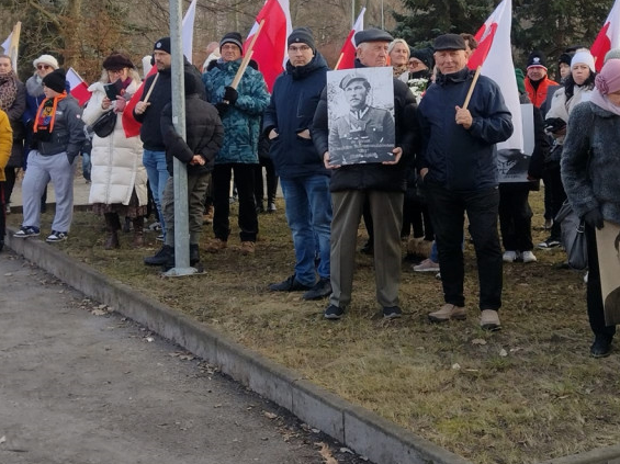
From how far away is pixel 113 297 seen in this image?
8.87 metres

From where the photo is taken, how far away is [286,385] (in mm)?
5965

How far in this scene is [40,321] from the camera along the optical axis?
8432 millimetres

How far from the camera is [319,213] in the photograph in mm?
8244

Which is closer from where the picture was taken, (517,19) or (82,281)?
(82,281)

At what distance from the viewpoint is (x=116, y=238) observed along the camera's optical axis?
1122 centimetres

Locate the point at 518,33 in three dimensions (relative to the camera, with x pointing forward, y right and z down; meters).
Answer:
(27.97, 6.06, -5.78)

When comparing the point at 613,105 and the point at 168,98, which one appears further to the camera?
the point at 168,98

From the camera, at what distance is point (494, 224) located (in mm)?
7071

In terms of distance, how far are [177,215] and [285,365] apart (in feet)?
11.0

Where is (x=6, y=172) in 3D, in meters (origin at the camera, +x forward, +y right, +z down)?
(12.09, -3.59, -0.72)

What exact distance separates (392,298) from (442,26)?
2154cm

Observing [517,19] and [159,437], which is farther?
[517,19]

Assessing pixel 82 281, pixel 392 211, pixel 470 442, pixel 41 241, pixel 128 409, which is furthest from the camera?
pixel 41 241

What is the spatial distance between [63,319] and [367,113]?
3.22 meters

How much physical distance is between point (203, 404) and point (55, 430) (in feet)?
2.92

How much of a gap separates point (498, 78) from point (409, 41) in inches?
818

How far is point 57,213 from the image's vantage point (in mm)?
11732

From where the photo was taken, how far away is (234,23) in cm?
2608

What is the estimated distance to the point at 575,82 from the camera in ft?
28.4

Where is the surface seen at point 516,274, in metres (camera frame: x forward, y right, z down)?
(9.13, 1.93, 0.41)

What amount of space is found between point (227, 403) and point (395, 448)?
1.57 m

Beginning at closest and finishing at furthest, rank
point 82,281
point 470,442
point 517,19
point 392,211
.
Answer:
point 470,442
point 392,211
point 82,281
point 517,19
